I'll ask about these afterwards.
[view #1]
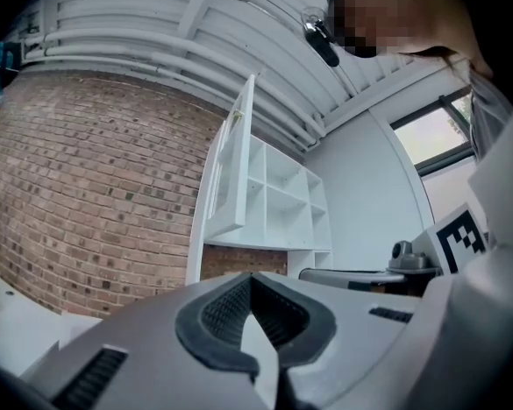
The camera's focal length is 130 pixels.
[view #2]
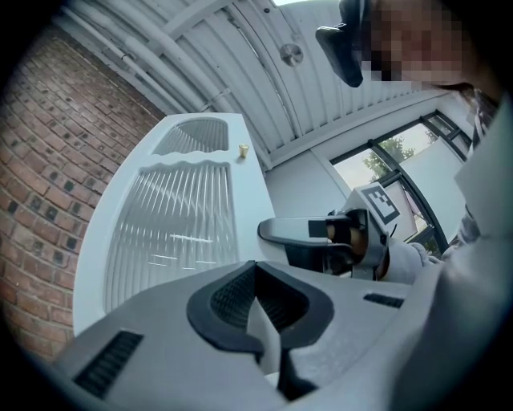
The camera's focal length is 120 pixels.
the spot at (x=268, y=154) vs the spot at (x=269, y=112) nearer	the spot at (x=269, y=112)
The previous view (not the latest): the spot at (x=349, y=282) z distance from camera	76mm
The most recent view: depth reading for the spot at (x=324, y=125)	1464mm
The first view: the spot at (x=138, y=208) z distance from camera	552mm
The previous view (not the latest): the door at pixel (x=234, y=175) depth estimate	252mm
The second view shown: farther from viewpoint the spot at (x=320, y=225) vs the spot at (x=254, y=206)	the spot at (x=254, y=206)
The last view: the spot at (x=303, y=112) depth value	1307mm
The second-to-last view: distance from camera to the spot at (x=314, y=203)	1170mm
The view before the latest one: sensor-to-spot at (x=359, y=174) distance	1192mm
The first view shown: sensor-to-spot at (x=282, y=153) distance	917mm
